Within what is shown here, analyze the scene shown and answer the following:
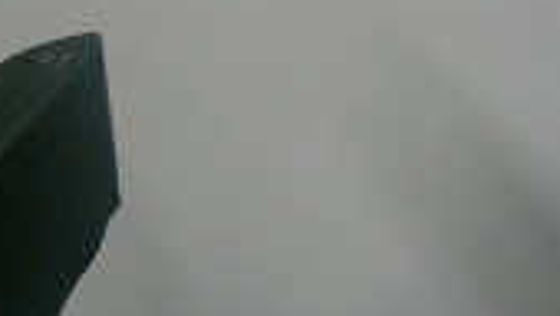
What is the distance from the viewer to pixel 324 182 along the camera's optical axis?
164 mm

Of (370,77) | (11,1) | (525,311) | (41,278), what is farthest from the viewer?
(11,1)

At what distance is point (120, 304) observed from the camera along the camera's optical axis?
17.0 centimetres

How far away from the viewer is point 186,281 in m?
0.167

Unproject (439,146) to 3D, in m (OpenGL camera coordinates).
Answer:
(0.035, 0.003, -0.156)

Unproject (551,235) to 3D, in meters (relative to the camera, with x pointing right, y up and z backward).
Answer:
(0.054, -0.015, -0.140)

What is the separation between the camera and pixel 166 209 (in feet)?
0.578

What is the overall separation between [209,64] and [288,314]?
7.1 cm

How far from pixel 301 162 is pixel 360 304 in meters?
0.036

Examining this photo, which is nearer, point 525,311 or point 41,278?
point 41,278

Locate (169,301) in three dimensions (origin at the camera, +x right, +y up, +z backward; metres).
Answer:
(-0.024, -0.032, -0.166)

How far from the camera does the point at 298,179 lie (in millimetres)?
166

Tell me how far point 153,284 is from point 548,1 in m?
0.113

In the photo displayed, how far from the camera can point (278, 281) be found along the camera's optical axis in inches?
6.24

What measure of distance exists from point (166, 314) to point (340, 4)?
3.40 inches

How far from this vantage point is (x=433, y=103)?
0.528ft

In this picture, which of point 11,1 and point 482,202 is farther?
point 11,1

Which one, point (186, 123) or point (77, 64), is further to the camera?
point (186, 123)

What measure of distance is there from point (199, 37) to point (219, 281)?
0.224ft

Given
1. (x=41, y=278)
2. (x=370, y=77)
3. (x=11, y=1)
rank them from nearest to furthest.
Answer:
(x=41, y=278), (x=370, y=77), (x=11, y=1)

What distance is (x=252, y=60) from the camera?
18.5 cm

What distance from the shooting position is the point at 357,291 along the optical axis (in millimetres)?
151

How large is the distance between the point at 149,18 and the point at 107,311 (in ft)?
0.269
